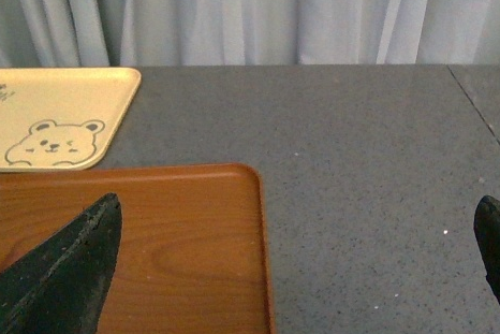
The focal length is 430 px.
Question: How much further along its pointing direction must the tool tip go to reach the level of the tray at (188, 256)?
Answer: Looks like 186 millimeters.

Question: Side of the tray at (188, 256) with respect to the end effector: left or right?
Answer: It's left for the tray at (188, 256).

